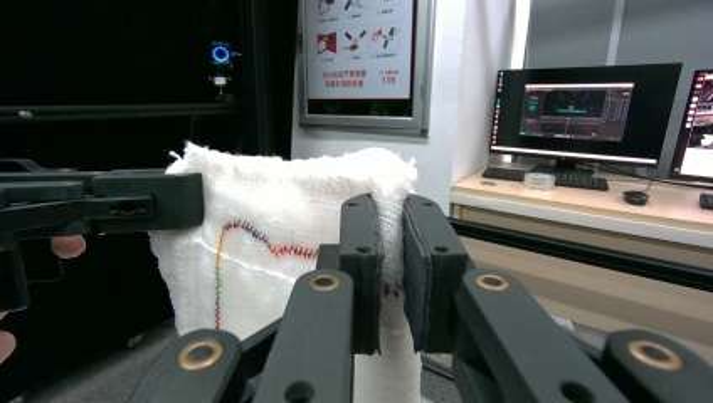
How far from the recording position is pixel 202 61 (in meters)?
1.377

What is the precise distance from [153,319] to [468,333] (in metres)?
1.889

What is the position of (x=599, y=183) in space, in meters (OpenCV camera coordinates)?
(0.877, -0.062, 1.306)

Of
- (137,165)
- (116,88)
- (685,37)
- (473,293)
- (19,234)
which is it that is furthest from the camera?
(685,37)

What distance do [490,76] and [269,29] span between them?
35.02 inches

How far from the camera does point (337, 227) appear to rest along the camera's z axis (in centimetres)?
12.3

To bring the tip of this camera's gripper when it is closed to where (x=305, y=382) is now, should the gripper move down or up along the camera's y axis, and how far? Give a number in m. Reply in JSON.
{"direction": "down", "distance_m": 0.017}

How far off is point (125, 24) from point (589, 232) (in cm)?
159.5

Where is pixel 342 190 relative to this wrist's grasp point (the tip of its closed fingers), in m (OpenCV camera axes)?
(-0.013, -0.010, 0.008)

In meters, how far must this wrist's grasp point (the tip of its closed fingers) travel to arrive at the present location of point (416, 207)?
0.015

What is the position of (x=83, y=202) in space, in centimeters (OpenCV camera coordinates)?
(-10.5, 0.0, 13.9)

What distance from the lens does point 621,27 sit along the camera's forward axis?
4.825ft

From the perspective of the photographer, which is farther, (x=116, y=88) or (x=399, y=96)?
(x=399, y=96)

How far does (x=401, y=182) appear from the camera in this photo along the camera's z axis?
11.2 cm

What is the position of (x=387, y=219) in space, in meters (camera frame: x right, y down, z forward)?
(0.009, 0.005, 0.107)

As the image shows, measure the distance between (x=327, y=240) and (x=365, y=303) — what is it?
1.97 inches

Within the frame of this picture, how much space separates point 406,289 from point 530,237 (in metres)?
0.939

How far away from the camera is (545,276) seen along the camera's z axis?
1266mm

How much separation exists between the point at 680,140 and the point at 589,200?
409mm

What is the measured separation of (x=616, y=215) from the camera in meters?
1.070

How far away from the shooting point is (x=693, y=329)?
1.052 m

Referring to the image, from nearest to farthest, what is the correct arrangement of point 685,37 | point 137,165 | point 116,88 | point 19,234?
1. point 19,234
2. point 116,88
3. point 137,165
4. point 685,37

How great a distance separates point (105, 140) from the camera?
46.03 inches

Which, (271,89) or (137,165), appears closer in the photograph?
(137,165)

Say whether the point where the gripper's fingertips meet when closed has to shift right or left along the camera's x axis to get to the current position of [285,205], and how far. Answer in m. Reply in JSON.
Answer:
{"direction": "left", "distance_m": 0.036}

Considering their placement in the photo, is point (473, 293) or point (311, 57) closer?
point (473, 293)

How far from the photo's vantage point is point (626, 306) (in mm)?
1139
